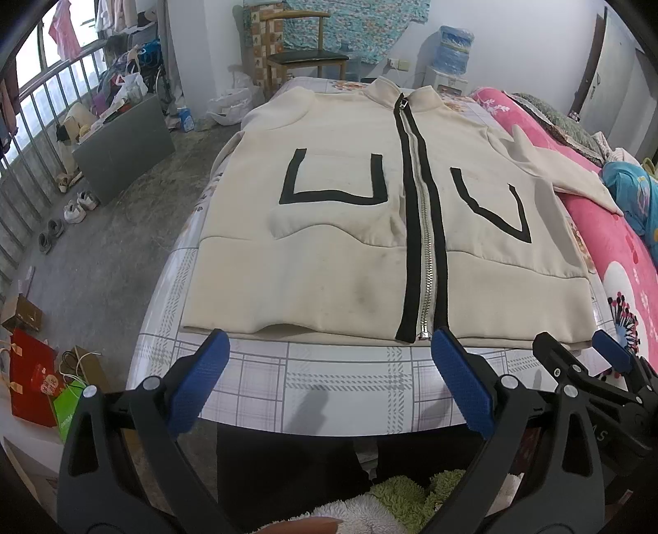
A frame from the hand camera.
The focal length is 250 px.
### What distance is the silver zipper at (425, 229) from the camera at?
23.8 cm

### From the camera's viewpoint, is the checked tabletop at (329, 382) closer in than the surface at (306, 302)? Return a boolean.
true

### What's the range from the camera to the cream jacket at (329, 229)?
23.7 cm

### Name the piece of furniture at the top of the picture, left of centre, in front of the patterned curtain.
A wooden chair

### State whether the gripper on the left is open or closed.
Open

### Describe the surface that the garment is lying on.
It is lying on a table with a white and grey checked cover.

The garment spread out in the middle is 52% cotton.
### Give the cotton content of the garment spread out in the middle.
52%

